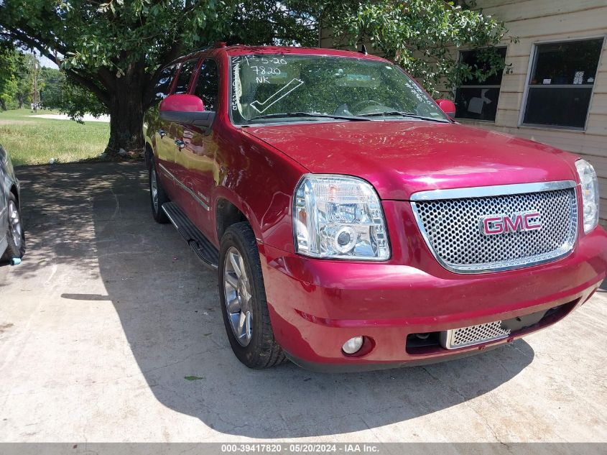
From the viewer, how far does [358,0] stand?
6578mm

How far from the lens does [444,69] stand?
696cm

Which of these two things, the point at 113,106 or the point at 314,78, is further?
the point at 113,106

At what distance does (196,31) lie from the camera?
5.78m

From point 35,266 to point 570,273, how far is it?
4503 mm

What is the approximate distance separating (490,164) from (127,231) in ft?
14.9

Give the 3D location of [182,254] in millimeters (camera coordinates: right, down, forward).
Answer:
(-1267, 277, 5012)

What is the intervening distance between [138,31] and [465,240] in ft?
16.6

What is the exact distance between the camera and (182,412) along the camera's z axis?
257 cm

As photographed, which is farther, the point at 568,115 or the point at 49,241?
the point at 568,115

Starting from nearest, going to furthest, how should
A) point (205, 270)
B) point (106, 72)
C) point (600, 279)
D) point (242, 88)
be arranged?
point (600, 279), point (242, 88), point (205, 270), point (106, 72)

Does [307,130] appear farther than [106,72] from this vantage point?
No

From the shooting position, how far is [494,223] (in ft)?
7.54

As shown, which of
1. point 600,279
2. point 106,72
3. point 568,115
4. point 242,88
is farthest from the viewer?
point 106,72

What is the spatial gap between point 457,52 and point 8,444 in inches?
316

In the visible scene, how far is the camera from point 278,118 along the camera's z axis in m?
3.29

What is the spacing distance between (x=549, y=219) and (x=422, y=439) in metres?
1.30

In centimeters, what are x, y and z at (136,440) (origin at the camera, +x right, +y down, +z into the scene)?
(-82, 104, 235)

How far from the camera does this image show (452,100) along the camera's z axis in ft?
27.3

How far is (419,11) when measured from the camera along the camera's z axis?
243 inches

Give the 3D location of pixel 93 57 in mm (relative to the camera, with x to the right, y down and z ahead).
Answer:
(-2460, -1990, 5613)

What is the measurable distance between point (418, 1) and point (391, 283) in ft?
16.7

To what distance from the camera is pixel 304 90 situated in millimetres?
3547
